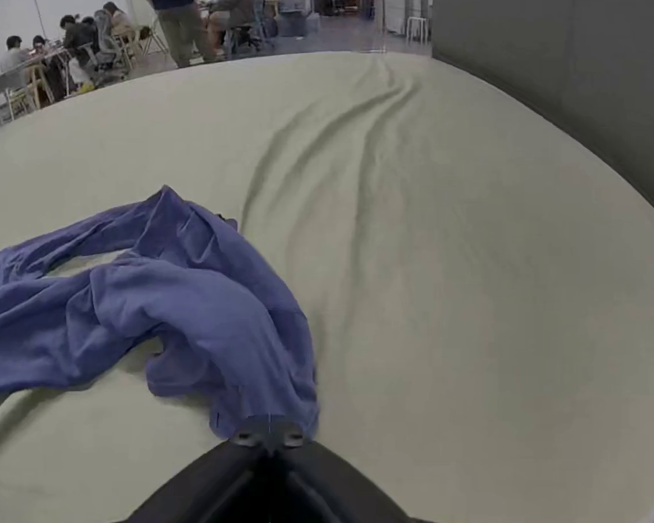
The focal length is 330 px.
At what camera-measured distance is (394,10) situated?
17.095 ft

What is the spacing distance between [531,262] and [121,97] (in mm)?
1130

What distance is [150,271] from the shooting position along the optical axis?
0.752 feet

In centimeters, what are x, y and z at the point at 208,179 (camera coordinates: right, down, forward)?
(-15.6, -11.3, 41.2)

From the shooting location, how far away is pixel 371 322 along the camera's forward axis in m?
0.26

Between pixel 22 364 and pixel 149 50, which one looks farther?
pixel 149 50

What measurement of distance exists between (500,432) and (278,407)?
0.16 m

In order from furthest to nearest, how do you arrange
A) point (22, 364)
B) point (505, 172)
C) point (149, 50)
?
point (149, 50) → point (505, 172) → point (22, 364)

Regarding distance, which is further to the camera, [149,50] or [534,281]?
[149,50]

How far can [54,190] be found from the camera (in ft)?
1.36

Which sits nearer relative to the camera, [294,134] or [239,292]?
[239,292]

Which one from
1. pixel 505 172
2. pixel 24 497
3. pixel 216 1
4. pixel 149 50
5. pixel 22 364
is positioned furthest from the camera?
pixel 149 50

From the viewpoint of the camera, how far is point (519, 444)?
0.19 m

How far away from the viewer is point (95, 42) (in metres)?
2.90

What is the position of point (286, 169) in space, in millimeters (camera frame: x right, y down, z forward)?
(-52, -123, 426)

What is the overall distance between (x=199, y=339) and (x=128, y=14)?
746.6 cm

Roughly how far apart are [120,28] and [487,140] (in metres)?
5.47

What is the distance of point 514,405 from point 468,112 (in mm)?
632

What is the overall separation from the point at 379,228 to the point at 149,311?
0.778 ft

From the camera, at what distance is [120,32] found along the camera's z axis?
3.41m

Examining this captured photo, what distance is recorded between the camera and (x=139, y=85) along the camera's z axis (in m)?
0.94

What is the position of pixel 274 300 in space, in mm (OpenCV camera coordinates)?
(-39, 30, 247)

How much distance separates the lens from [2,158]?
0.58 metres
